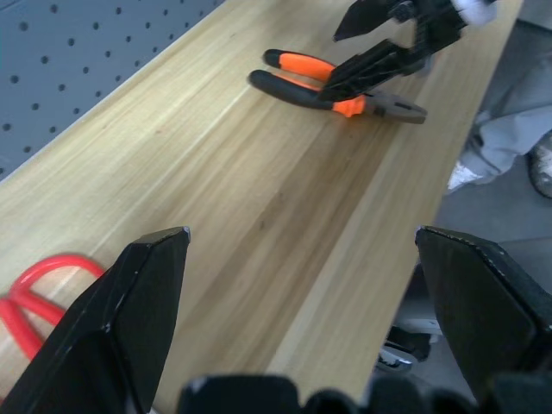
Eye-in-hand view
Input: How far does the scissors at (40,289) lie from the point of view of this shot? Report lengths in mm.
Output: approx. 218 millimeters
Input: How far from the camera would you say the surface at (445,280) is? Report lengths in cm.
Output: approx. 8.9 centimeters
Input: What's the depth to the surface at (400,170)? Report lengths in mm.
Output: approx. 297 millimeters
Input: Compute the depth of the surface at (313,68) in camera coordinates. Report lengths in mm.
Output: approx. 307 millimeters
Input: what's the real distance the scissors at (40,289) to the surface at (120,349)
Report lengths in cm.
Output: approx. 20.2 centimeters
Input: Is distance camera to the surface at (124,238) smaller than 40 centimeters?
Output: yes
